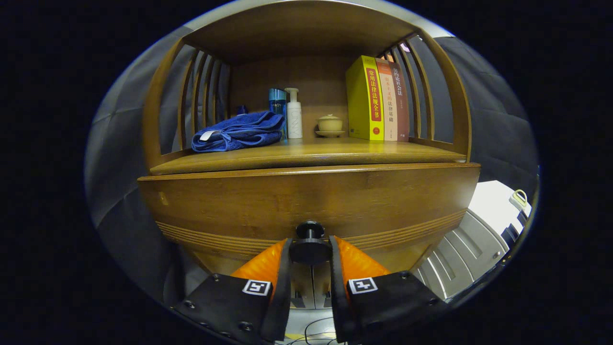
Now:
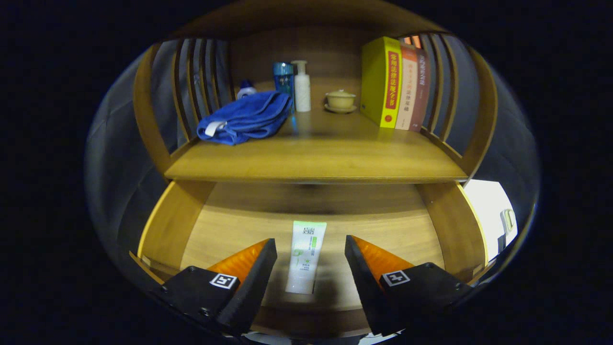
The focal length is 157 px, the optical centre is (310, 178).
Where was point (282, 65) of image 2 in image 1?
[276, 91]
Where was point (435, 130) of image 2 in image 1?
[421, 133]
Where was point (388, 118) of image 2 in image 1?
[376, 130]
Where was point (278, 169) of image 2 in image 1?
[270, 155]
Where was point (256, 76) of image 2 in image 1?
[251, 106]
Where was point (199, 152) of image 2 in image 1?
[190, 157]
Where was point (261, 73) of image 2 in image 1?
[257, 102]
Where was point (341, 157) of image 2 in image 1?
[337, 148]
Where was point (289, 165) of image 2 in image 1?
[282, 153]
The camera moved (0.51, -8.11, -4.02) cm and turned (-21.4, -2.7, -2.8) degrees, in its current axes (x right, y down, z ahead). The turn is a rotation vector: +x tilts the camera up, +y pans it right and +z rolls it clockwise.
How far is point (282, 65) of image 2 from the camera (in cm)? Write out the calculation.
Same point in image 1: (276, 91)
Lens distortion: too large to triangulate
Estimated depth ≈ 29.1 cm
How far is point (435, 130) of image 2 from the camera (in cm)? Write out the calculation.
Same point in image 1: (421, 133)
Lens distortion: too large to triangulate
Estimated depth ≈ 25.9 cm
